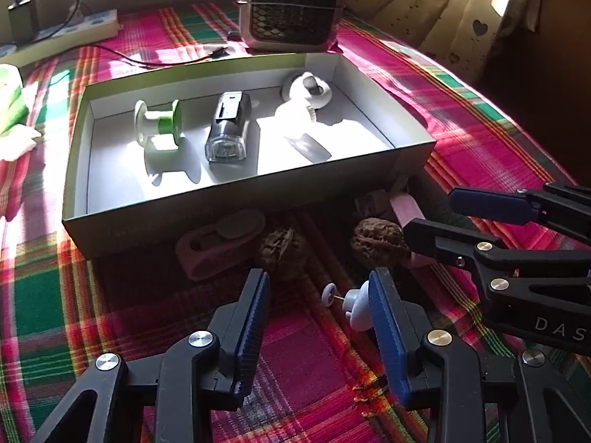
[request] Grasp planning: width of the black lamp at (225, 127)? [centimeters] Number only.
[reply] 2.6
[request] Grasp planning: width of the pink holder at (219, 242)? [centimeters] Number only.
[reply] 2.4
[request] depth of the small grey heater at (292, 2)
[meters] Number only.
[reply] 0.307
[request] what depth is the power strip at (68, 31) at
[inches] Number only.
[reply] 12.0
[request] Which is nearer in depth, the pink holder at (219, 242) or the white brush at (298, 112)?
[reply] pink holder
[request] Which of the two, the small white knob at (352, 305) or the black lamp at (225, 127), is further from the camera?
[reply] black lamp
